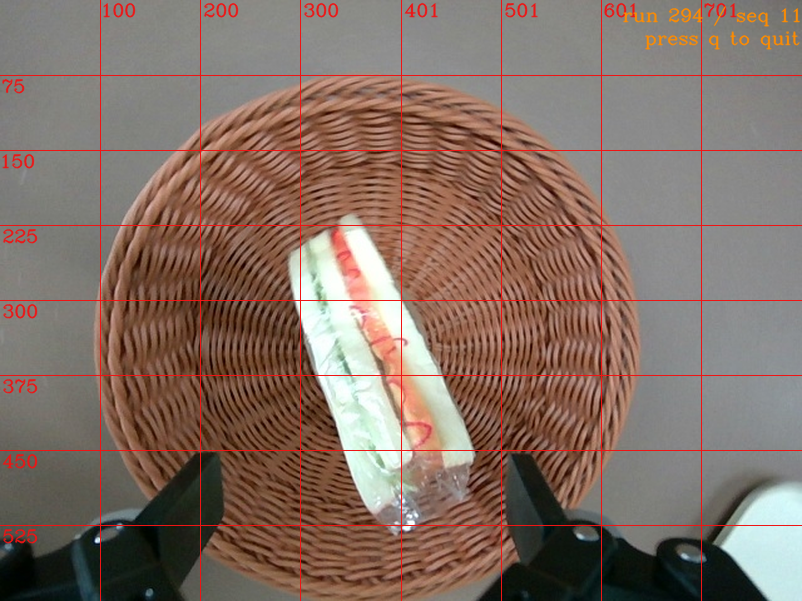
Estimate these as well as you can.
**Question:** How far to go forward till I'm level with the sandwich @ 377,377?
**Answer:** 56 mm.

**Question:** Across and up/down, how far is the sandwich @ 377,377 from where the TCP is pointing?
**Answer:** 1 mm right, 12 mm up.

